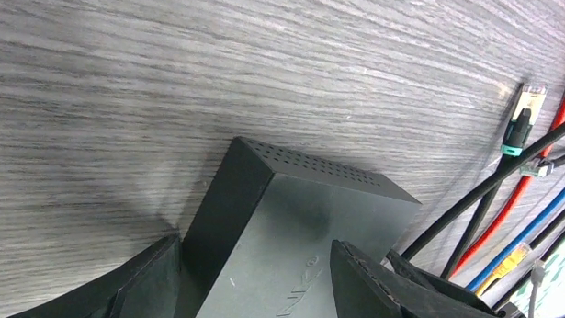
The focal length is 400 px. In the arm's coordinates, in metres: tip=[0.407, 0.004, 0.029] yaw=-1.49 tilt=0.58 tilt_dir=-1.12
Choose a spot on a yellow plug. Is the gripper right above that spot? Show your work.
Yellow plug: at (514, 258)
Spot straight below the gripper: (253, 243)
Offset right in the image ≈ 0.329 m
Offset up in the image ≈ -0.209 m
Image right, in the arm's axes = (cos(yaw), sin(yaw)) = (cos(-1.49), sin(-1.49)) = (0.081, -0.997)
Image up, in the arm's axes = (-sin(yaw), cos(yaw)) = (0.997, 0.081)
Move = offset right * image right + offset up * image up = 0.329 * (0.081, -0.997) + (-0.209) * (0.997, 0.081) = (-0.182, -0.345) m
Goal = tip + move = (0.407, 0.004) + (-0.182, -0.345) = (0.225, -0.341) m
Length of the move = sqrt((-0.182)^2 + (-0.345)^2) = 0.390 m
Lined up (within 0.02 m)? 0.390 >= 0.02, so no
